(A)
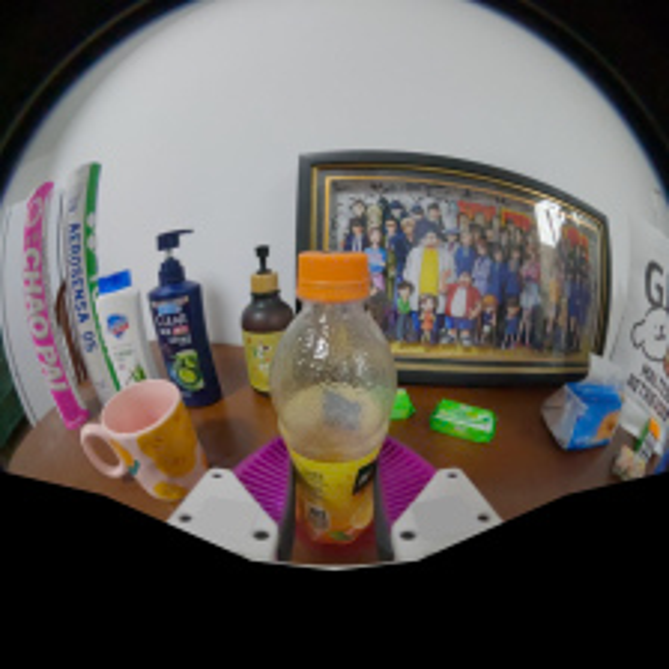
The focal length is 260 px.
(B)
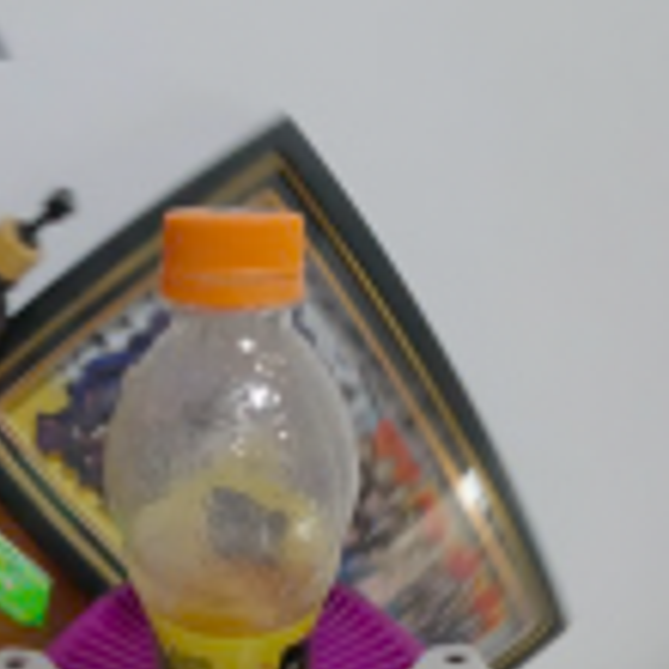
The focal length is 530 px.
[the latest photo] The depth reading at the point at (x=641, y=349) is 53.5 cm.
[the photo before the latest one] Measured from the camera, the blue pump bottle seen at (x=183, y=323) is 28.7 cm away.
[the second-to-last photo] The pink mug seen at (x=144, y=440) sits 15.2 cm from the camera.
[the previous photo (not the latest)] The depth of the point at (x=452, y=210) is 33.8 cm.
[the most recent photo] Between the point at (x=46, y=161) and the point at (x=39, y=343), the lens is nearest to the point at (x=39, y=343).
